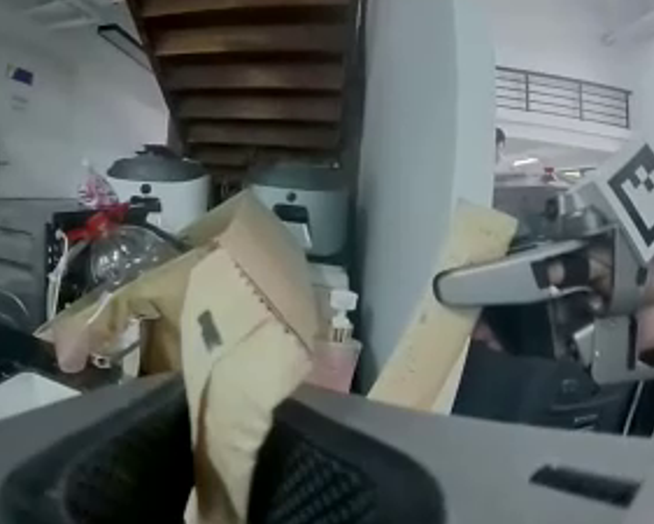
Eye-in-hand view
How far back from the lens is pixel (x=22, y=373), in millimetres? 527 millimetres.
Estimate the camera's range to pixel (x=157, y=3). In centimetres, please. 150.3 centimetres.
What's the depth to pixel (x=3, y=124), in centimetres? 180.0 centimetres.
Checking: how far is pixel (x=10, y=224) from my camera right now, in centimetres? 71.5 centimetres.
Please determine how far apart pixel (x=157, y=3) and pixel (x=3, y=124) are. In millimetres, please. 1652 millimetres.
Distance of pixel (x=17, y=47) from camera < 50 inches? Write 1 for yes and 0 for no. 0
